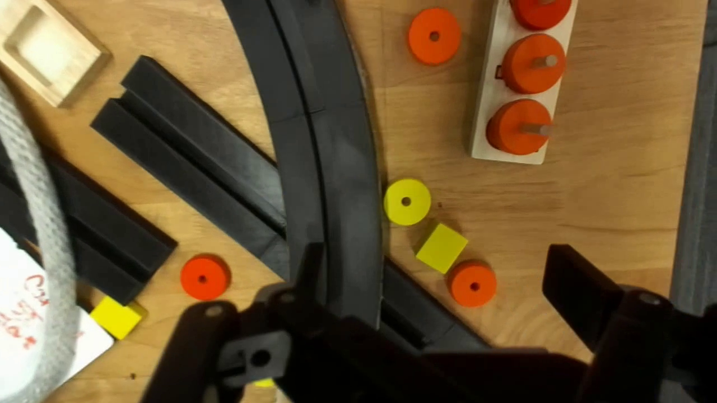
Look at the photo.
straight black track pixel	(206, 162)
distance from camera to the surface at (539, 19)	27 centimeters.
the surface at (261, 155) depth value	31 centimeters.
curved black track (x, y)	(330, 139)
